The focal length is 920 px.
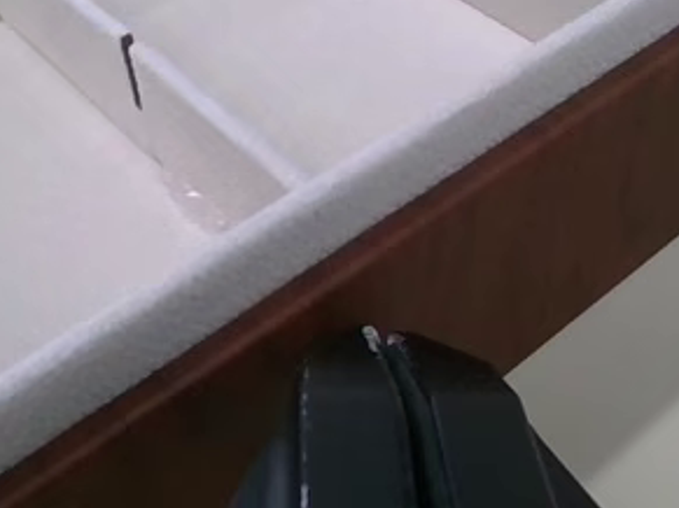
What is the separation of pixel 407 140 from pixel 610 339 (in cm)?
6.7

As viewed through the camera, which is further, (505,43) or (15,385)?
(505,43)

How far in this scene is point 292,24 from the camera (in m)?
0.197

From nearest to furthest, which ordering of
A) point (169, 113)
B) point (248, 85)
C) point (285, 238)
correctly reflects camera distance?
point (285, 238) → point (169, 113) → point (248, 85)

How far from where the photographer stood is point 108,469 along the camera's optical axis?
84mm

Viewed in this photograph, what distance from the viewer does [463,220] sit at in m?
0.105

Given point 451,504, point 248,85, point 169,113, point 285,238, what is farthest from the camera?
point 248,85

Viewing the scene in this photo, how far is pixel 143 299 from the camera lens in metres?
0.082

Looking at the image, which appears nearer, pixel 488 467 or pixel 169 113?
pixel 488 467

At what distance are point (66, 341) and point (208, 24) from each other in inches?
5.21

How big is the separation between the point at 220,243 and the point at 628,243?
0.083 metres

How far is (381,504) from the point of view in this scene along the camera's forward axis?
0.066 m

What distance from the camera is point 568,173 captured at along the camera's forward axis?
0.116 meters

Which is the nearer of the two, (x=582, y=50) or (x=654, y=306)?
(x=582, y=50)

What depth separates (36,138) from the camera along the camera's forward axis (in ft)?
0.560

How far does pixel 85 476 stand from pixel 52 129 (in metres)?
0.105

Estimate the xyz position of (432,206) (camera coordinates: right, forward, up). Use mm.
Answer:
(10, 101, 5)

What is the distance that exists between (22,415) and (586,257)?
0.291 ft

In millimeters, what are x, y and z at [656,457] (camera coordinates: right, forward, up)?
(46, 131, -30)

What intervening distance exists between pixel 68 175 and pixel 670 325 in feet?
0.351

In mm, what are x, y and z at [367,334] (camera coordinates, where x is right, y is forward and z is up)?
(3, 100, -9)

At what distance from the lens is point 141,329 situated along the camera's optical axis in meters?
0.083

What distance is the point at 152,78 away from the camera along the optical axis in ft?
0.484
